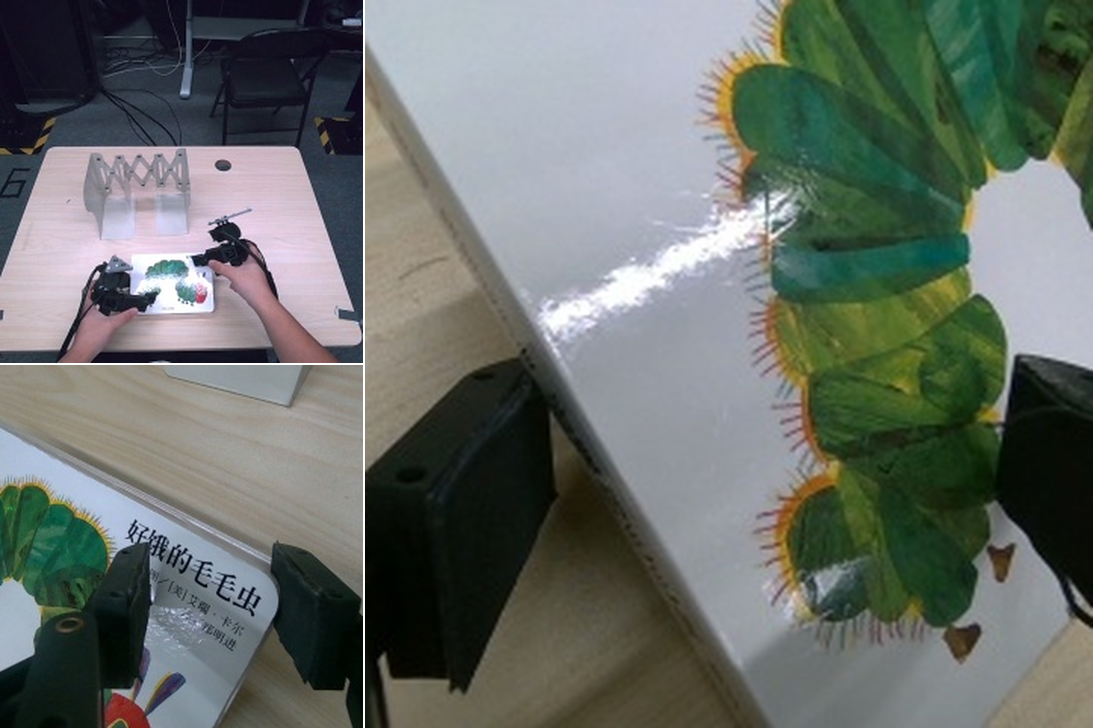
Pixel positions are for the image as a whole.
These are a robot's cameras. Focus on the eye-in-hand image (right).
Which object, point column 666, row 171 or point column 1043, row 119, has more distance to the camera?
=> Point column 1043, row 119.
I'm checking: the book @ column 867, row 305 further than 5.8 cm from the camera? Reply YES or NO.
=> YES.
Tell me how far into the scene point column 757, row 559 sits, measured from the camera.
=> About 7.8 cm.
